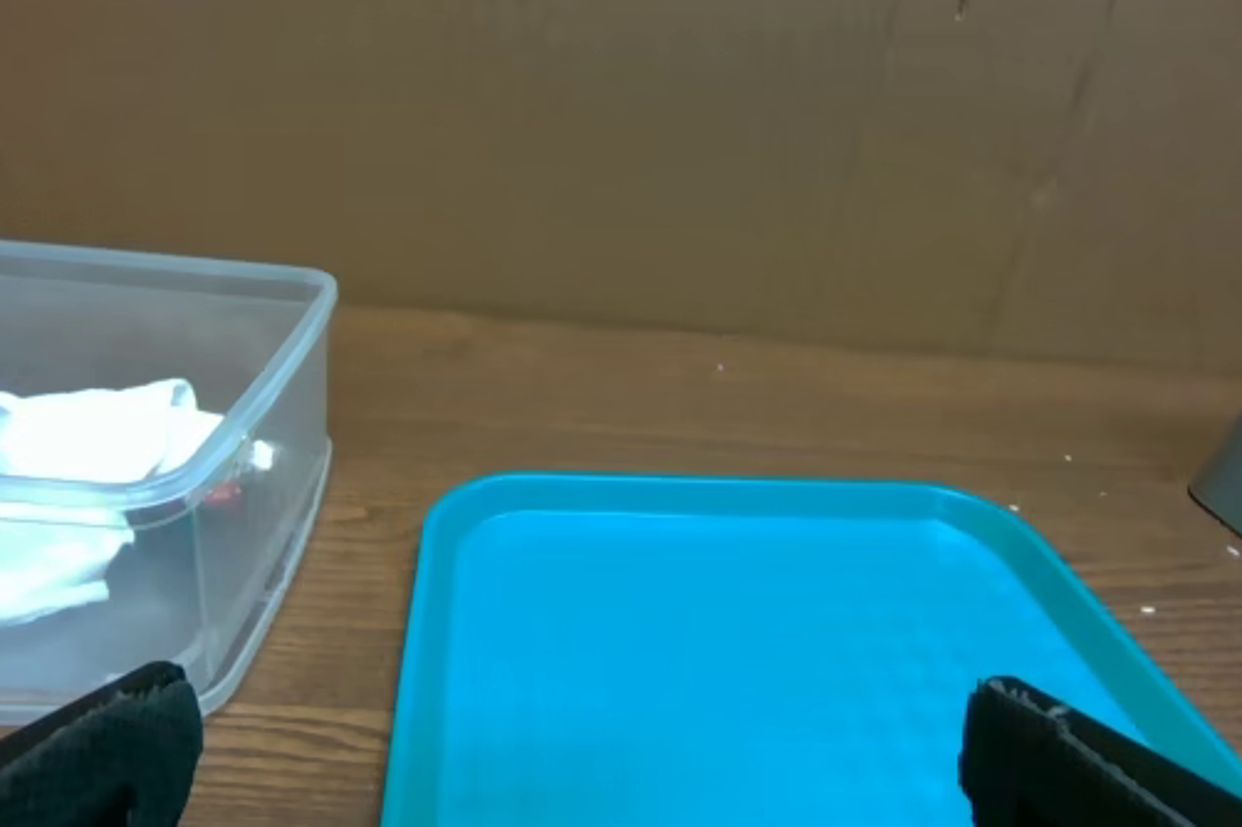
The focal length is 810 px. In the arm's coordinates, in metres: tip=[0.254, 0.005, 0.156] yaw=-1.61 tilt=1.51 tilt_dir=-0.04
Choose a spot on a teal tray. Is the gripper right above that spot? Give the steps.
Teal tray: at (706, 647)
Where the gripper would land: below the picture
Error right in the picture ≈ 0.069 m
Error up in the picture ≈ 0.180 m
Picture right, in the arm's axes = (cos(yaw), sin(yaw)) = (cos(-1.61), sin(-1.61)) = (-0.039, -0.999)
Picture up, in the arm's axes = (-sin(yaw), cos(yaw)) = (0.999, -0.039)
Move = error right · picture right + error up · picture up = 0.069 · (-0.039, -0.999) + 0.180 · (0.999, -0.039) = (0.177, -0.076) m
Goal = tip + move = (0.254, 0.005) + (0.177, -0.076) = (0.431, -0.071) m
Distance to move = √(0.177² + (-0.076)²) = 0.193 m
Lined up (within 0.02 m)? 0.193 ≥ 0.02, so no
